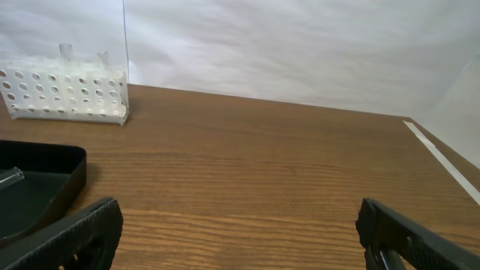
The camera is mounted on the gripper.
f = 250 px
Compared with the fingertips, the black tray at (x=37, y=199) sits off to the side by 24.3 cm to the left.
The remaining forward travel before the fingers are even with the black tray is 14.3 cm.
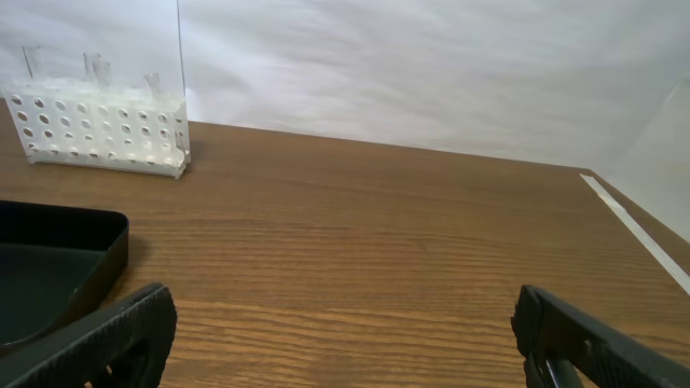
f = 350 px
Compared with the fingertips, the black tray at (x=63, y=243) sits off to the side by 26.2 cm to the left.
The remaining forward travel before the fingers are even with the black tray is 18.6 cm.
